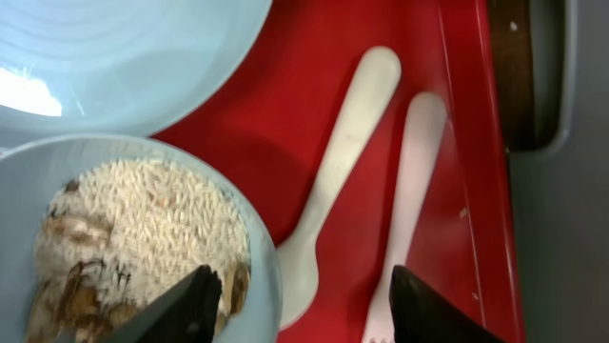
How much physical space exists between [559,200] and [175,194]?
19.1cm

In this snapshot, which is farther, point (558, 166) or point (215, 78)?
point (558, 166)

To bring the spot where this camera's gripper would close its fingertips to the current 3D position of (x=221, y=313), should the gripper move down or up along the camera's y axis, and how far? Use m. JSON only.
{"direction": "down", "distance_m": 0.031}

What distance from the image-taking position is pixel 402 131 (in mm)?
166

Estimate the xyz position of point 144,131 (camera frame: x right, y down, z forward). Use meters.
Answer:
(-0.068, -0.017, 0.129)

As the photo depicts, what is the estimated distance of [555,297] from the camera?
17.4cm

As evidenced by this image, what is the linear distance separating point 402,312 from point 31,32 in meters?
0.18

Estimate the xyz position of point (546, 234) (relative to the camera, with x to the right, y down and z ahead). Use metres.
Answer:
(0.134, 0.035, 0.170)

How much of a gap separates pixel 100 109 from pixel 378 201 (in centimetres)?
14.2

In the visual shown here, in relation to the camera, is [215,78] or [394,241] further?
[394,241]

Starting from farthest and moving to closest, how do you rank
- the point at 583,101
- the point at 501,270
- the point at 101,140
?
the point at 501,270 → the point at 583,101 → the point at 101,140

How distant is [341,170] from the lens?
6.19 inches

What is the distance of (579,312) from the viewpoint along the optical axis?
16.2 centimetres

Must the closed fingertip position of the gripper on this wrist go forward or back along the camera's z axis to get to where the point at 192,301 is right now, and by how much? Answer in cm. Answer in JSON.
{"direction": "back", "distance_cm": 2.0}

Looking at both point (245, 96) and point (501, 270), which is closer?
point (245, 96)

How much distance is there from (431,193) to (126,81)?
0.17 m

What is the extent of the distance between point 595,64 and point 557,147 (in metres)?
0.04

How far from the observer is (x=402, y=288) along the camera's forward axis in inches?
3.31

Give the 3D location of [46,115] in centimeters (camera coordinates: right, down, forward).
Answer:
(-11.2, -2.4, 13.2)

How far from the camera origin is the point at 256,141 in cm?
15.4

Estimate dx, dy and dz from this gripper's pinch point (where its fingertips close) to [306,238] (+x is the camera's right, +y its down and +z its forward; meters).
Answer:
(0.002, 0.001, 0.065)

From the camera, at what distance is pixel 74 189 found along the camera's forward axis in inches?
5.06

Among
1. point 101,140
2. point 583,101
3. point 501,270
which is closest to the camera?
point 101,140

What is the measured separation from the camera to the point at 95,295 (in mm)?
128

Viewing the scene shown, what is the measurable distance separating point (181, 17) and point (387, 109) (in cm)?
10.9

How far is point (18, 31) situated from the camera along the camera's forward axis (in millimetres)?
129

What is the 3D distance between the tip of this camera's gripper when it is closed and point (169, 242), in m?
0.07
